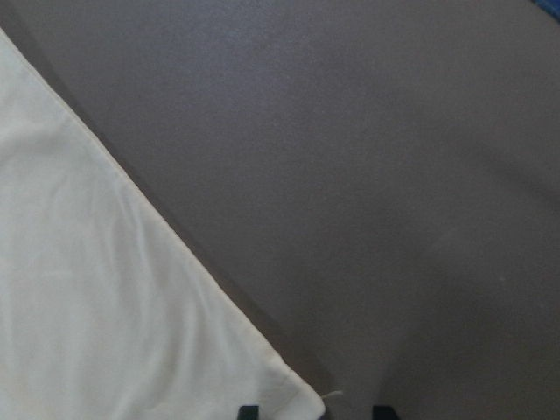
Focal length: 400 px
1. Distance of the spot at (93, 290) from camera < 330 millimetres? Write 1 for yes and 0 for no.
1
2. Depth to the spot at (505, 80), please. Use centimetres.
16.1 centimetres.
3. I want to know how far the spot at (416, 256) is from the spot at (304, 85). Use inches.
3.4 inches.
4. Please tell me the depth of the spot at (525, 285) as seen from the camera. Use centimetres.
14.9 centimetres.
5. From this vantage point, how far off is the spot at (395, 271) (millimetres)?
159 millimetres.
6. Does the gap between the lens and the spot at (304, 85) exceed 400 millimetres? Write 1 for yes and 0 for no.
0
